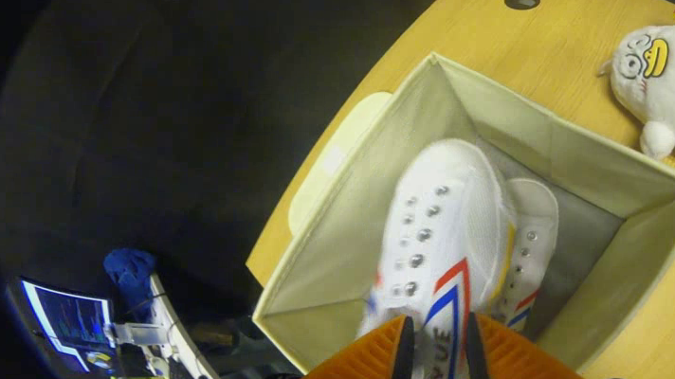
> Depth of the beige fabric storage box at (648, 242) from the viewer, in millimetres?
Approx. 110 mm
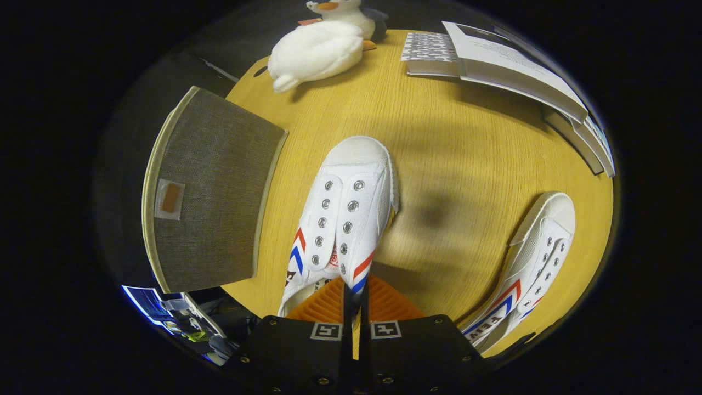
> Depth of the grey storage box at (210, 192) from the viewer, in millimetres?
Approx. 150 mm
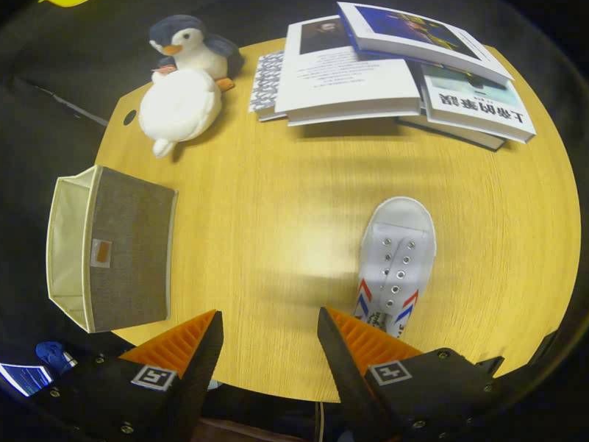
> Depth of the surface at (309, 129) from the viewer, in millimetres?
Approx. 350 mm
